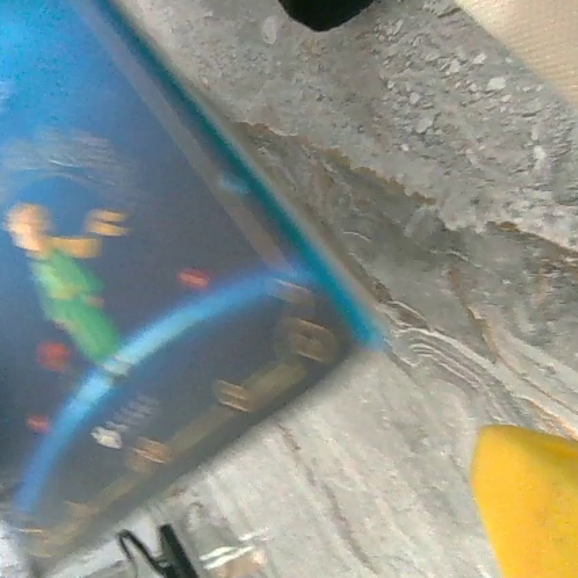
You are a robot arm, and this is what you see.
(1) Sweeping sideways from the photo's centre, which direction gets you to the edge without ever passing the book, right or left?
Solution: right
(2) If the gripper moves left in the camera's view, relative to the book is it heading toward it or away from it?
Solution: toward it
